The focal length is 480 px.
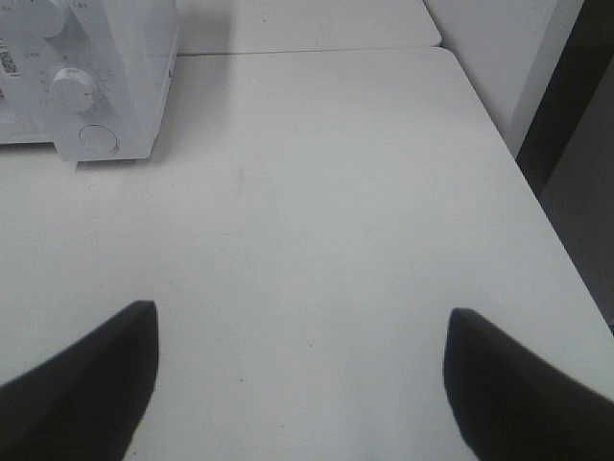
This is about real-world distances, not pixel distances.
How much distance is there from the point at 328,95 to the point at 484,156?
214mm

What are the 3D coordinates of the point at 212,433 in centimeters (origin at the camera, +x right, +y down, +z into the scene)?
(-6.8, 15.7, 34.5)

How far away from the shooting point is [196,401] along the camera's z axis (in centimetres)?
36.0

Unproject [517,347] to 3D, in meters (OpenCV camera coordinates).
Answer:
(0.042, 0.027, 0.097)

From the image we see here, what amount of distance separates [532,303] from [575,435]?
0.378 m

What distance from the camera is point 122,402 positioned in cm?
10.5

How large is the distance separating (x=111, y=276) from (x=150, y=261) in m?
0.035

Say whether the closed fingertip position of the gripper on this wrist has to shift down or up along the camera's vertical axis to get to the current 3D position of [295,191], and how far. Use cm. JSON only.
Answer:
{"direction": "up", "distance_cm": 5.4}

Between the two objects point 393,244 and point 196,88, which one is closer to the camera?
point 393,244

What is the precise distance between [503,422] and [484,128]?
1.775 feet

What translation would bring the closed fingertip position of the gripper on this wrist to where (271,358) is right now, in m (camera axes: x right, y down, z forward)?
(-0.029, 0.085, 0.262)

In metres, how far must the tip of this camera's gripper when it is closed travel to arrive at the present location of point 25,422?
0.065

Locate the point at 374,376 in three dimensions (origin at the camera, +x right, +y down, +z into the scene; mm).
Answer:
(52, 127, 372)

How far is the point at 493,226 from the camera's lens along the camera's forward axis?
480 mm

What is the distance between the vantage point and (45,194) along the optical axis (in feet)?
1.676

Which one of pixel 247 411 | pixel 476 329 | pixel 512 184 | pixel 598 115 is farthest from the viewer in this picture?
pixel 598 115

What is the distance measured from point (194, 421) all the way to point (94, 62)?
0.319 metres

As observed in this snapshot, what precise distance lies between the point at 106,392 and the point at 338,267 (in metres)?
0.354

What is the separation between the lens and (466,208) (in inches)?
19.54

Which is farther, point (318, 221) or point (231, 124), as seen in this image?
point (231, 124)

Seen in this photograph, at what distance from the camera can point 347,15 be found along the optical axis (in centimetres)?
79.6

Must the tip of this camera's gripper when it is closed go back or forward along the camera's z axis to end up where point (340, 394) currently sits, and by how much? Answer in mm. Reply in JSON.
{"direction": "forward", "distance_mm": 243}

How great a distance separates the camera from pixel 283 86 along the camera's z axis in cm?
65.2

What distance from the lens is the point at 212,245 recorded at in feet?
1.518

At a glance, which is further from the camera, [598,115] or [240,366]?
[598,115]

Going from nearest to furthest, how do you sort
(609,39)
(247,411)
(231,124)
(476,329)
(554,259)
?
1. (476,329)
2. (247,411)
3. (554,259)
4. (231,124)
5. (609,39)

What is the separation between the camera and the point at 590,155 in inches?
43.77
